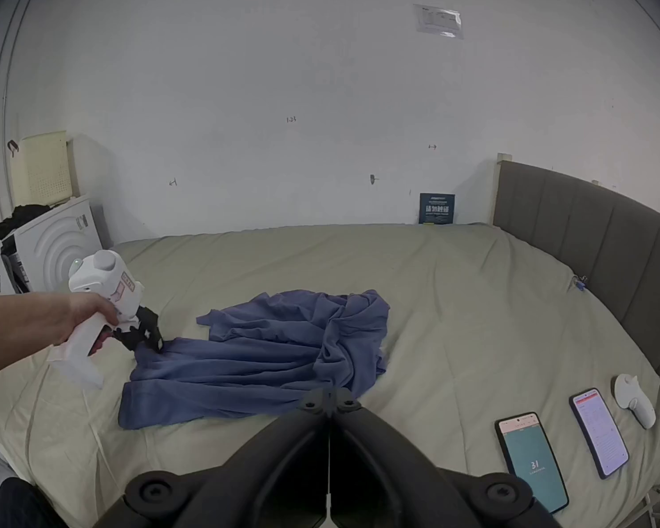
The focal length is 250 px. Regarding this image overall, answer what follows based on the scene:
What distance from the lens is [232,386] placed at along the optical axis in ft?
1.044

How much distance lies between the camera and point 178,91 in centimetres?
88.0

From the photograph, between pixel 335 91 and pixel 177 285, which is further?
pixel 335 91

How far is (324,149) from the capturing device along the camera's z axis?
1.011 m

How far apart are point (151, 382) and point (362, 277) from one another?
1.659ft

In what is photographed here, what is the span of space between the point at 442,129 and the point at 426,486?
47.16 inches

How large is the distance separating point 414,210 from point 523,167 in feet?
1.730

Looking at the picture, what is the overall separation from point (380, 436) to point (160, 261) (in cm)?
101.2

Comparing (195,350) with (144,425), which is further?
(195,350)

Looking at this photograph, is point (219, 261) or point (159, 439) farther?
point (219, 261)

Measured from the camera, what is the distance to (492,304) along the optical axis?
47.7cm

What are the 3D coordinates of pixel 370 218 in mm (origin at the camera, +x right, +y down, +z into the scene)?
(186, -211, 1132)

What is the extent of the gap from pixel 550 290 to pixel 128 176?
1.869 m

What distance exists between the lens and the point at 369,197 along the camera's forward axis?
1.095 metres

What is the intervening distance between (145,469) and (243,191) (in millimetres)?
1100

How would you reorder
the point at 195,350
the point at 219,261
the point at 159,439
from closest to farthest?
the point at 159,439 < the point at 195,350 < the point at 219,261

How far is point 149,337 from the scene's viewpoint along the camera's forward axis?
14.12 inches

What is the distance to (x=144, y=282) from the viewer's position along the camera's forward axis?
0.670m

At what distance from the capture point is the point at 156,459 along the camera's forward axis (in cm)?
21.8

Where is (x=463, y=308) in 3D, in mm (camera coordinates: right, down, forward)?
(282, 89, 479)

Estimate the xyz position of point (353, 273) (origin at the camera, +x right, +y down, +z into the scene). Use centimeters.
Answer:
(6.2, 2.4, 64.4)

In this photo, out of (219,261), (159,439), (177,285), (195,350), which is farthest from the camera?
(219,261)

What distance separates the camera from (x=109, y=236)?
1.223 m
